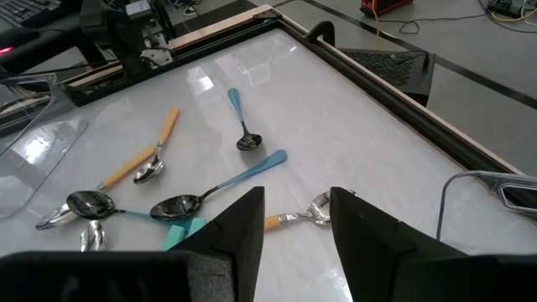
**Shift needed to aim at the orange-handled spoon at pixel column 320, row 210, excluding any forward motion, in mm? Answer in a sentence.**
To aim the arm at the orange-handled spoon at pixel column 320, row 210, jog it 49 mm right and 129 mm down.

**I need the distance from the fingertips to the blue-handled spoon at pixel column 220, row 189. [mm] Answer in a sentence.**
The Euclidean distance from the gripper fingertips to the blue-handled spoon at pixel column 220, row 189 is 295 mm.

